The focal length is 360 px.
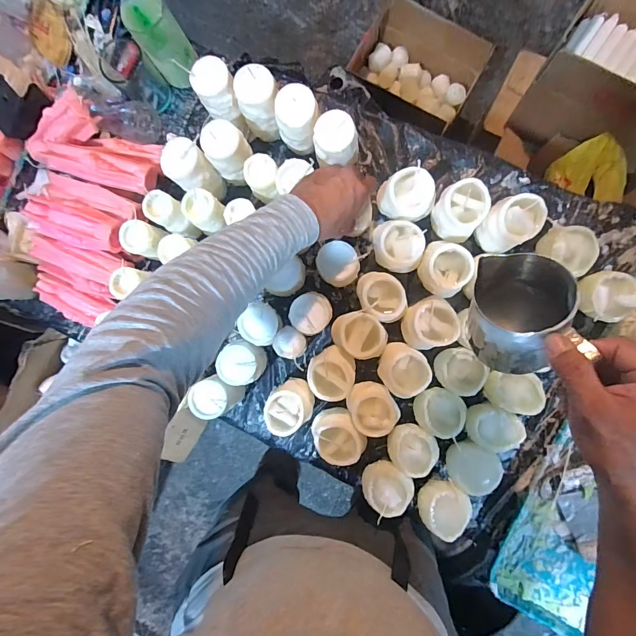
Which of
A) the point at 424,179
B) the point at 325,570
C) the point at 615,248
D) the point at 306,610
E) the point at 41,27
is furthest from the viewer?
the point at 41,27

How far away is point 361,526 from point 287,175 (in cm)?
56.6

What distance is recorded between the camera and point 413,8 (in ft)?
3.258

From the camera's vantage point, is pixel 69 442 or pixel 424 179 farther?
pixel 424 179

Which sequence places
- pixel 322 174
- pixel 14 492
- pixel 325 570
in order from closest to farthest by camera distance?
pixel 14 492 < pixel 325 570 < pixel 322 174

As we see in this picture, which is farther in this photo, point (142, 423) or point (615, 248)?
point (615, 248)

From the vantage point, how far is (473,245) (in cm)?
59.0

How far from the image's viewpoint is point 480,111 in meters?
1.241

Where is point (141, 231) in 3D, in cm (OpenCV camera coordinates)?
(-27.0, -13.3, 56.0)

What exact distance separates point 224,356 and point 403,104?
0.833 m

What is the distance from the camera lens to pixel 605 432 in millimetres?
268

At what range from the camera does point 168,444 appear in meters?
0.881

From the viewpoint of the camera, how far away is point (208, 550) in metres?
0.548

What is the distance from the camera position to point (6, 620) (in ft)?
0.488

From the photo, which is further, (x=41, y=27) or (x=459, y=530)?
(x=41, y=27)

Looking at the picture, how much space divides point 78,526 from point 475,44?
49.70 inches

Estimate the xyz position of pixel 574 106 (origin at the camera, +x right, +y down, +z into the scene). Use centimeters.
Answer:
(59.9, -49.5, 85.3)

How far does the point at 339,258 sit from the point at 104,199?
406 mm

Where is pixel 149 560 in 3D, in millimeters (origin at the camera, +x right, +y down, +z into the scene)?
(-618, 888, 1335)

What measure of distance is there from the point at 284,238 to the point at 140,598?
148.4cm

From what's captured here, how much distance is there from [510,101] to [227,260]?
1098 millimetres

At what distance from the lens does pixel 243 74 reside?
0.509 m

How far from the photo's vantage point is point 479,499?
60.1cm
